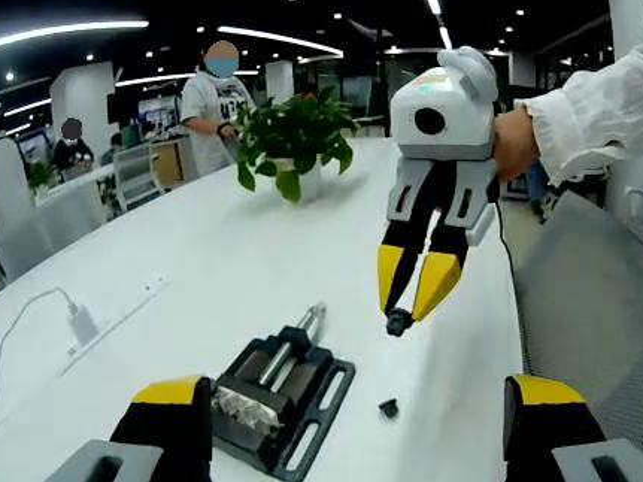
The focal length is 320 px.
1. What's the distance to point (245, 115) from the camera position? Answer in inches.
approximately 31.5 in
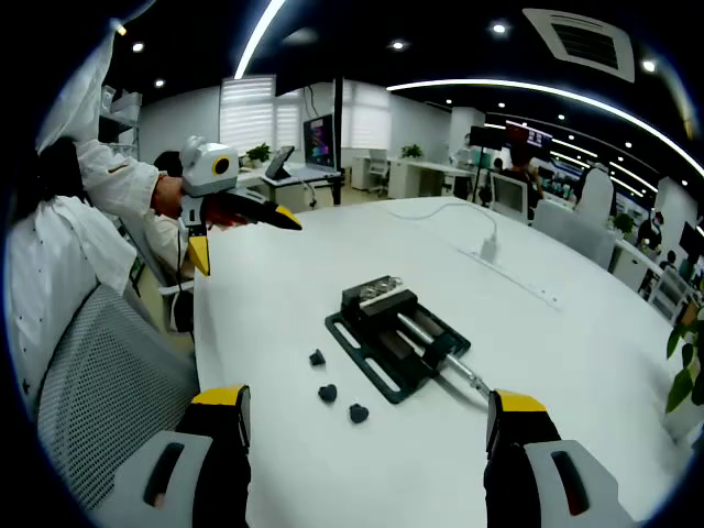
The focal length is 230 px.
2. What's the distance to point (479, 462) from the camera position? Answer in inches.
approximately 5.9 in
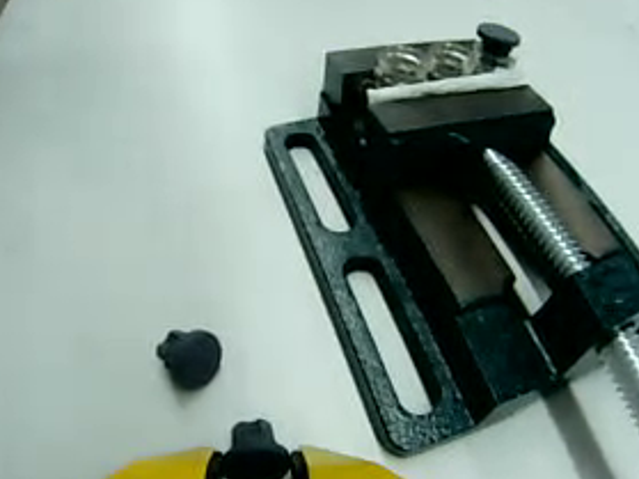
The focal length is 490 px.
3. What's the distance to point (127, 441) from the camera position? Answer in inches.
approximately 5.1 in
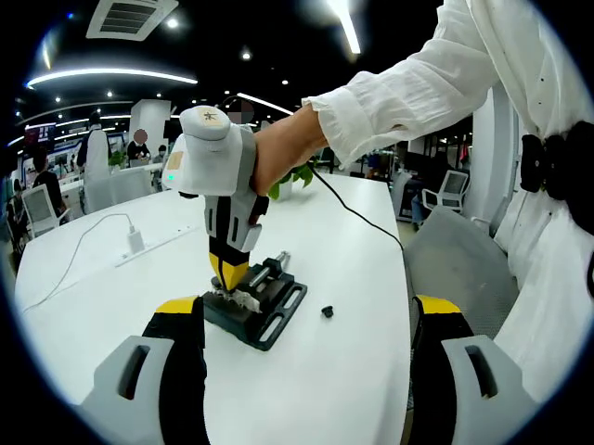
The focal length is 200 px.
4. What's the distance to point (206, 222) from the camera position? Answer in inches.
approximately 8.6 in
